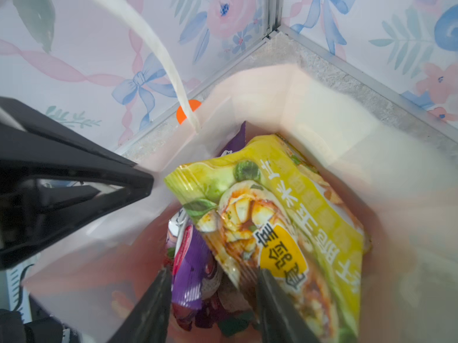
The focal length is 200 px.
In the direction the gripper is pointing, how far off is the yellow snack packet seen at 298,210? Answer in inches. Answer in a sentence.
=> In the pointing direction, the distance still to close between the jaws and the yellow snack packet seen at 298,210 is 1.2 in.
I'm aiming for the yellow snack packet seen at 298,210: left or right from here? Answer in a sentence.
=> The side of the gripper that the yellow snack packet seen at 298,210 is on is the right.
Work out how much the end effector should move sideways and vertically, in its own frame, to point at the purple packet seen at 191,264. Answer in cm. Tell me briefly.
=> It's 1.3 cm left and 2.2 cm down.
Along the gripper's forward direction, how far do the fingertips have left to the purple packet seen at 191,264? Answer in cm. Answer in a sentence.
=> The forward offset of the purple packet seen at 191,264 from the gripper's fingertips along the gripper's pointing direction is 2.5 cm.
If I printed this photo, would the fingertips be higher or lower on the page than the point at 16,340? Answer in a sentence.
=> The fingertips are higher in the photo.
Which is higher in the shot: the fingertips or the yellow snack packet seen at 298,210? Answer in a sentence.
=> The yellow snack packet seen at 298,210 is higher in the shot.
